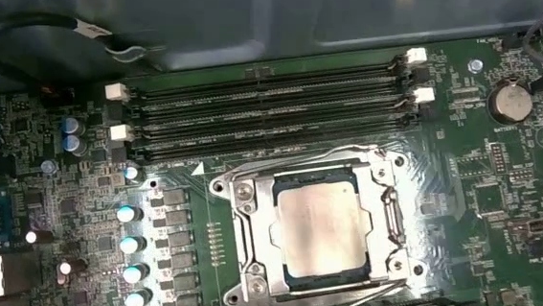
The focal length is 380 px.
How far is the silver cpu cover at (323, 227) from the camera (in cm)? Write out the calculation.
Real size ≈ 8.3 cm
Edges: (236, 239), (401, 217)
Size in the image = √((401 - 236)² + (239 - 217)²) = 166 px
Distance = focal length × real size / size in the image = 380 × 8.3 / 166 = 19.0 cm
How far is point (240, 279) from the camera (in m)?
0.19
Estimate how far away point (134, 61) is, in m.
0.18
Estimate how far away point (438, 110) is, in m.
0.20
